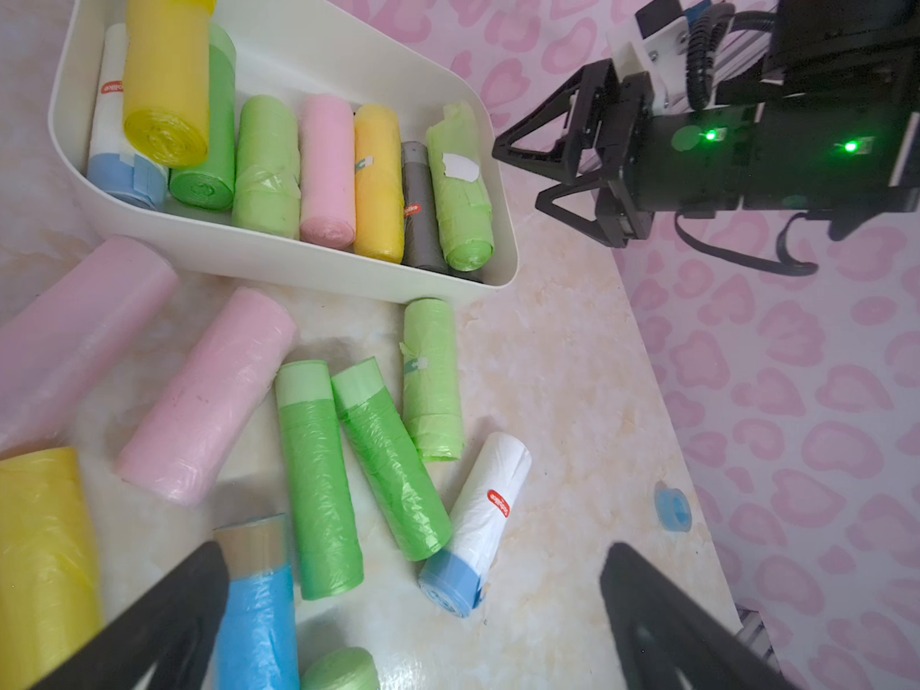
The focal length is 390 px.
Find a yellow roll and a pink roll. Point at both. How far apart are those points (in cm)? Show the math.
Yellow roll: pixel (29, 525), depth: about 18.1 cm
Pink roll: pixel (175, 453), depth: about 21.6 cm
Difference in the image plane: about 5.2 cm
Depth difference = 21.6 - 18.1 = 3.5 cm
Straight-line distance = sqrt(difference in the image plane^2 + depth difference^2) = sqrt(5.2^2 + 3.5^2) = 6.3 cm
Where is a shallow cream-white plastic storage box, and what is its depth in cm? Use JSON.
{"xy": [309, 49], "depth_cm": 38.4}
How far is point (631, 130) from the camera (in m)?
0.226
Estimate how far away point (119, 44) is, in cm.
27.3
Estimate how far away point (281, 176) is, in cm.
29.8
